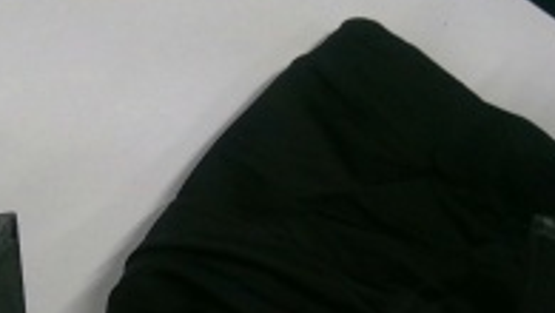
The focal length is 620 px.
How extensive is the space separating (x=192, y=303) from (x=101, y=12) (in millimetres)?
130

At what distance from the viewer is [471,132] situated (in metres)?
0.254

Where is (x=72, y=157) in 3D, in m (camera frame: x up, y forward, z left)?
(0.000, 0.172, 0.059)

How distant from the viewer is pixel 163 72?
0.217 m

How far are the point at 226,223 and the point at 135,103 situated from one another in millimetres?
59

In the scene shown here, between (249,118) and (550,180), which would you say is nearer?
(249,118)

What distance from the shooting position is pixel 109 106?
193 millimetres

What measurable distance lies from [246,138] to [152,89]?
0.121 ft

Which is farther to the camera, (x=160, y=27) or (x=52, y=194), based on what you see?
(x=160, y=27)

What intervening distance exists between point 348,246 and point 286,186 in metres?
0.027

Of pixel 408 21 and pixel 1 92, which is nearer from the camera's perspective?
pixel 1 92

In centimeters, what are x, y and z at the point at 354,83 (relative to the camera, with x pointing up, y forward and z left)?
(2.8, 24.9, -2.9)

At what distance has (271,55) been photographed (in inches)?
10.06

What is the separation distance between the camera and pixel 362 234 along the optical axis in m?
0.193

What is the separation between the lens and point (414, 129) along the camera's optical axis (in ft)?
0.801

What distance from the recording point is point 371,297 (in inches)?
6.98

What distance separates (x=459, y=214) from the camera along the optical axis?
8.80 inches

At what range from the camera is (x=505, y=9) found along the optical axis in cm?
41.8

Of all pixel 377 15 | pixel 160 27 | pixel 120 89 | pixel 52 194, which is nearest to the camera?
pixel 52 194

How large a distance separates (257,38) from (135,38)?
0.057 meters

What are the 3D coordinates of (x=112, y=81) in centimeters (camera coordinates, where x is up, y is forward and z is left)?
(2.5, 20.2, 5.5)

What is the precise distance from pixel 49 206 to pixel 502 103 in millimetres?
240

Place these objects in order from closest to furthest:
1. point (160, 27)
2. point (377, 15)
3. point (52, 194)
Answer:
point (52, 194), point (160, 27), point (377, 15)
